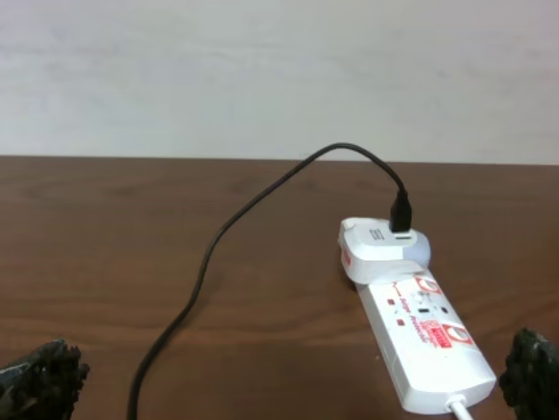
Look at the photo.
By my estimate, the socket is 11.9 in from the camera.
From the image, the width of the socket is estimated at 2.5 in.
